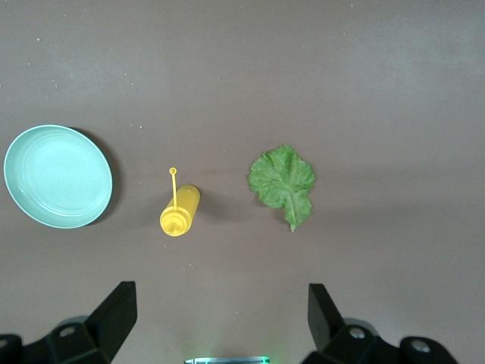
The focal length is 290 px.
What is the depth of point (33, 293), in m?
0.63
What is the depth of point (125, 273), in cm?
62.0
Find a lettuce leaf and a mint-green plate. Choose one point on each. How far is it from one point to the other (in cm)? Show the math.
Lettuce leaf: at (282, 178), depth ≈ 55.9 cm
Mint-green plate: at (56, 171), depth ≈ 55.9 cm
Difference in the image plane ≈ 43.3 cm
Depth difference = 55.9 - 55.9 = 0.0 cm
Distance = √(difference in the image plane² + depth difference²) = √(43.3² + 0.0²) = 43.3 cm
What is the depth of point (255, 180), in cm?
56.7
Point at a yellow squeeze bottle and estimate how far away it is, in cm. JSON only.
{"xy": [177, 215], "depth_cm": 43.2}
